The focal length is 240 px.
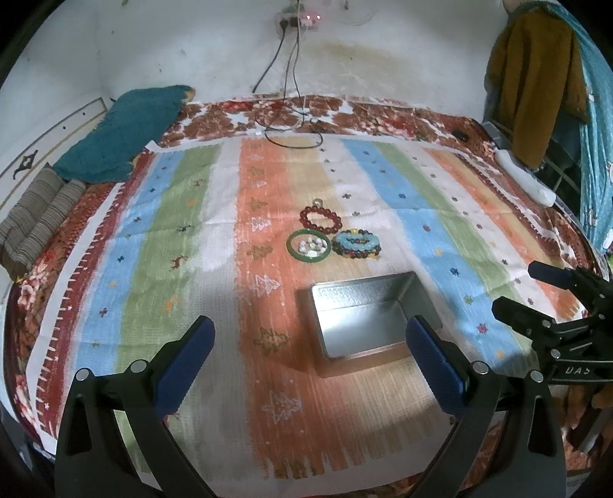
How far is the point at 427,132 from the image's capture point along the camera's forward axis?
873mm

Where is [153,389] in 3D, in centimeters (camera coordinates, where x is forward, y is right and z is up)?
(5.4, -5.0, -4.4)

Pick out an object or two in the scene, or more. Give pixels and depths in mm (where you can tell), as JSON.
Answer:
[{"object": "bracelets", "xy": [356, 243]}, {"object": "red bead ring", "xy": [320, 219]}, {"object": "green bangle", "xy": [308, 246]}, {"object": "open tin", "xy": [367, 306], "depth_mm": 311}, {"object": "striped cloth", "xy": [421, 214], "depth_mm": 477}]

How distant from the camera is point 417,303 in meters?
0.277

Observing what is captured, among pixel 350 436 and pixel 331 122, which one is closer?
pixel 350 436

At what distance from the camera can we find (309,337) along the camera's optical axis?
0.917 ft

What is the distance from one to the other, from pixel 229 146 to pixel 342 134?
39.2cm

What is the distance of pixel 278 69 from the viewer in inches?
31.30

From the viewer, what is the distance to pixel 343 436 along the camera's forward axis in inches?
7.62

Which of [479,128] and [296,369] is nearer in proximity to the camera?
[296,369]

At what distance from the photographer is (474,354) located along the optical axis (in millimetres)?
260

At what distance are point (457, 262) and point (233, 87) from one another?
1.073m

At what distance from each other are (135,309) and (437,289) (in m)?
0.472

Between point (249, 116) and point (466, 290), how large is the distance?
889 millimetres

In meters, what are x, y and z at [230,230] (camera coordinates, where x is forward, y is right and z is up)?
(0.394, -0.141, 0.040)

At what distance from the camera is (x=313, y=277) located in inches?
13.66

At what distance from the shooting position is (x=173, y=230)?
385mm

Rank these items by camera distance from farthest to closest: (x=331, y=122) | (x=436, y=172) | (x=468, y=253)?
(x=331, y=122) > (x=436, y=172) > (x=468, y=253)
